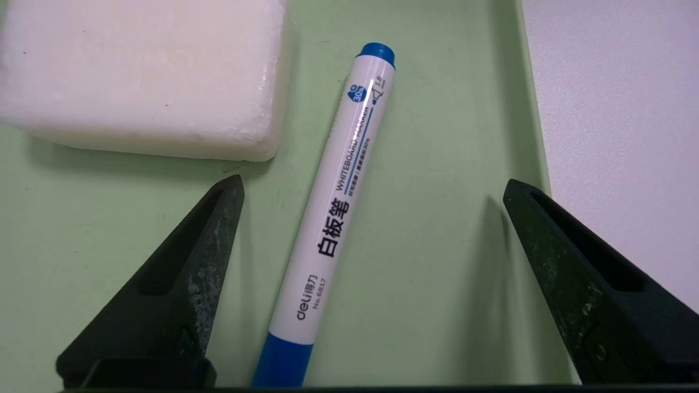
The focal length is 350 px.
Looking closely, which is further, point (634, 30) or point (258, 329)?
point (634, 30)

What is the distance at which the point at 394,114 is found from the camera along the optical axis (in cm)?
13.6

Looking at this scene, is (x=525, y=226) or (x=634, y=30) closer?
(x=525, y=226)

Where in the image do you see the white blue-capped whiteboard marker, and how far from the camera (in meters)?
(333, 212), 0.113 meters

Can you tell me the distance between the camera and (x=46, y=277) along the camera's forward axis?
0.120 metres

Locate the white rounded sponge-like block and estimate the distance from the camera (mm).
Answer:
(142, 77), 105 mm

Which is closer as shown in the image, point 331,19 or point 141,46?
point 141,46

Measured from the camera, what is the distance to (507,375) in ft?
0.401

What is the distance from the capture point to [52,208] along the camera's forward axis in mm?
124

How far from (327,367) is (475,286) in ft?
0.195

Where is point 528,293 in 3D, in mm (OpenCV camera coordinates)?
(65, 34, 127)

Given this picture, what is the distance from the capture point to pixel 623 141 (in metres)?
0.139

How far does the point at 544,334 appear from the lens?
0.125 metres

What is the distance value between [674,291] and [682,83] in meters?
0.085

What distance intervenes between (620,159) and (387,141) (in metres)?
0.093

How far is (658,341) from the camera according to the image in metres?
0.064

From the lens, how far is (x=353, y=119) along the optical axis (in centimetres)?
11.8

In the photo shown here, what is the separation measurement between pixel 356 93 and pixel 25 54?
0.330ft

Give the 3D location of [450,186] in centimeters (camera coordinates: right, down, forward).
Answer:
(3.8, -0.4, 13.2)
